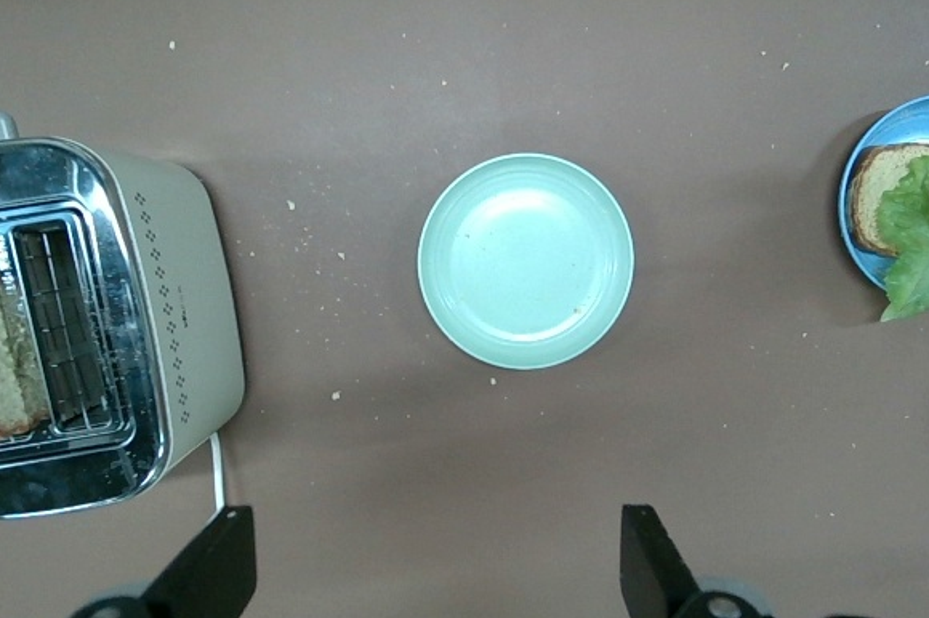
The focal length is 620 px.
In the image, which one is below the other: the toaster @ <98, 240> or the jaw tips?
the jaw tips

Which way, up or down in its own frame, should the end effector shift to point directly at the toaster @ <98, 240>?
up

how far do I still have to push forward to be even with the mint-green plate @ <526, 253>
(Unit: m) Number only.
0.431

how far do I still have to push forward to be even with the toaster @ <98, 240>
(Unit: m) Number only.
0.238

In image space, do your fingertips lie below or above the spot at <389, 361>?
below

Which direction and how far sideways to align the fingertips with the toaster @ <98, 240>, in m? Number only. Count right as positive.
-0.235

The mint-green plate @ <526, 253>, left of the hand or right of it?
right

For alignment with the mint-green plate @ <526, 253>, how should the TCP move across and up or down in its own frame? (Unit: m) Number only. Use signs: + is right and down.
0.054, -0.054

